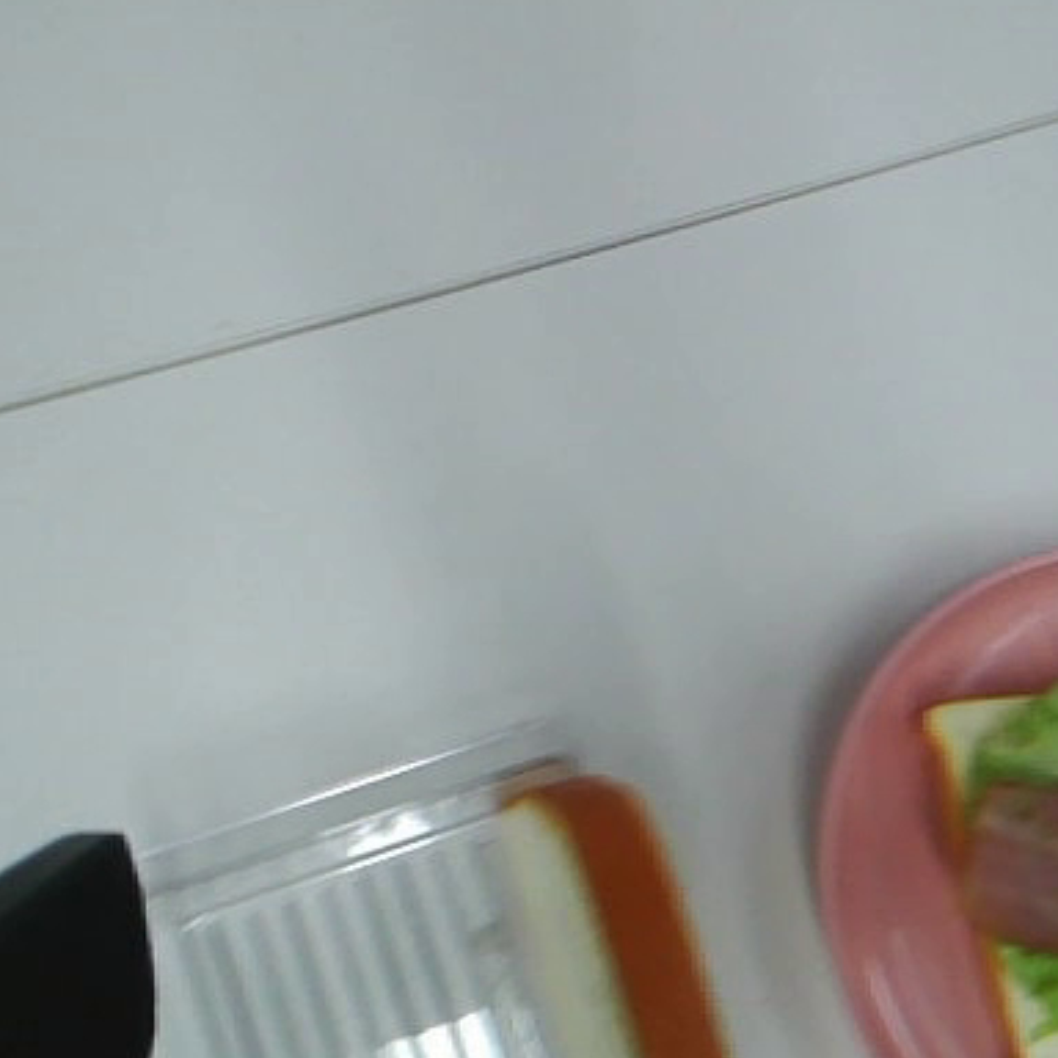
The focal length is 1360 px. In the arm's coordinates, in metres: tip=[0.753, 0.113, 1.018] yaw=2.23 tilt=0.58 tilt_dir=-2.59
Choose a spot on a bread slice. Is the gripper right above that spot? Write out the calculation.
Bread slice: at (621, 996)
Where the gripper would land: (621, 887)
Offset right in the image: about 0.000 m
Offset up in the image: about -0.021 m
Image right, in the arm's axes = (cos(yaw), sin(yaw)) = (cos(2.23), sin(2.23)) = (-0.612, 0.790)
Image up, in the arm's axes = (-sin(yaw), cos(yaw)) = (-0.790, -0.612)
Move = offset right * image right + offset up * image up = 0.000 * (-0.612, 0.790) + (-0.021) * (-0.790, -0.612) = (0.017, 0.013) m
Goal = tip + move = (0.753, 0.113) + (0.017, 0.013) = (0.770, 0.126) m
Distance to move = sqrt(0.017^2 + 0.013^2) = 0.021 m
Lined up (within 0.02 m)? 0.021 >= 0.02, so no
